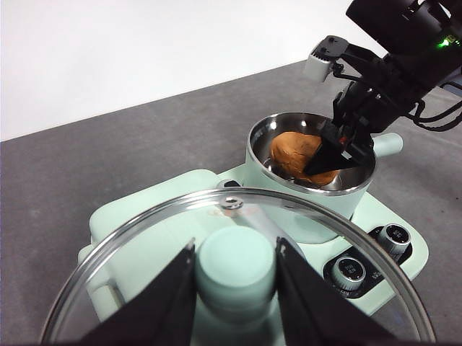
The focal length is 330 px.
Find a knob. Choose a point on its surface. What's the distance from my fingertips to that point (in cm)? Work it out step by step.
Where the fingertips would meet: pixel (239, 252), depth ≈ 12.3 cm
Knob: pixel (349, 272), depth ≈ 35.2 cm
Ahead = object depth - fingertip depth = 35.2 - 12.3 = 22.9 cm
Right of the fingertips ≈ 11.9 cm
Down from the fingertips ≈ 7.6 cm
Total distance = √(ahead² + right² + down²) = √(22.9² + 11.9² + 7.6²) = 26.9 cm
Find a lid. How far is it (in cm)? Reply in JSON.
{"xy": [209, 267], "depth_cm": 10.9}
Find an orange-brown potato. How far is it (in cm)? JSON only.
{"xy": [292, 149], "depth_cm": 41.7}
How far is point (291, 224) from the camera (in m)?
0.371
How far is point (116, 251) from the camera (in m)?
0.173
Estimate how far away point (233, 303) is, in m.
0.106
